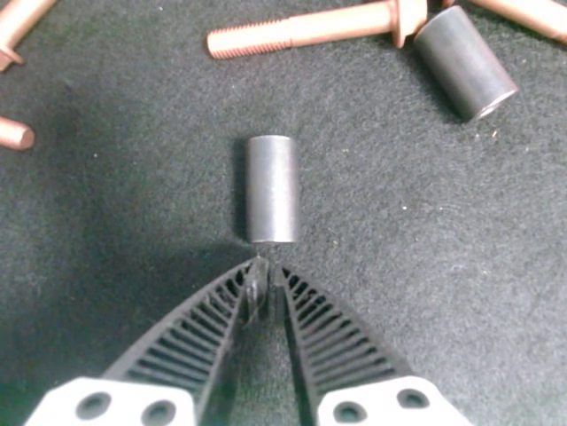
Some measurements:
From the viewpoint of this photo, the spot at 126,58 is 15.8 cm away.
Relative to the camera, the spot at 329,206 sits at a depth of 14.6 cm.
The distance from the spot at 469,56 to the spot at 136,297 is 14.1 cm.
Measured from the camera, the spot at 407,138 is 14.7 cm away.
